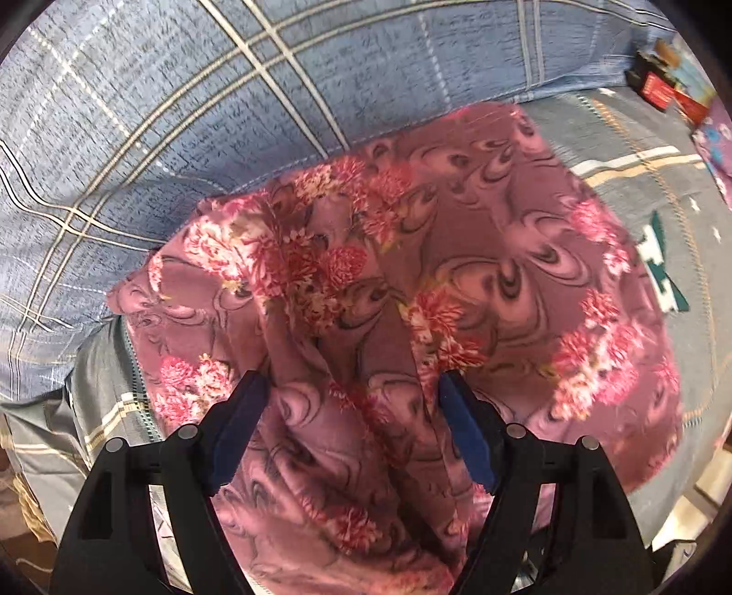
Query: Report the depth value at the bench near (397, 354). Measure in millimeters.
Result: No bench in view, so I can't say.
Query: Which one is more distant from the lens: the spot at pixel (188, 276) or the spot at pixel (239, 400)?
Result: The spot at pixel (188, 276).
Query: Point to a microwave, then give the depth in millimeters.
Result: I don't see the microwave anywhere in the frame.
